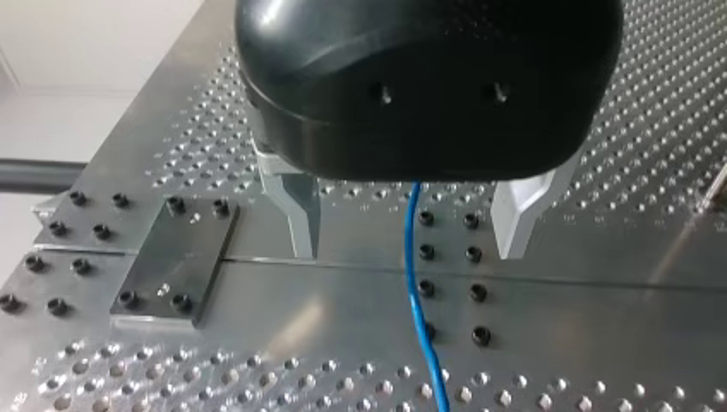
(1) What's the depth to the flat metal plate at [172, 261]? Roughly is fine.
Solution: 0.32 m
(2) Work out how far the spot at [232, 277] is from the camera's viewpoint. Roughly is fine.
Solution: 0.32 m
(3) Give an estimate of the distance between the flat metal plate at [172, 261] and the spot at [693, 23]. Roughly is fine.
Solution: 0.59 m
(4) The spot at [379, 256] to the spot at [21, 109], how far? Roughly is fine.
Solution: 1.75 m
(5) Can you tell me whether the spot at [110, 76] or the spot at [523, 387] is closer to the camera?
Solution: The spot at [523, 387]
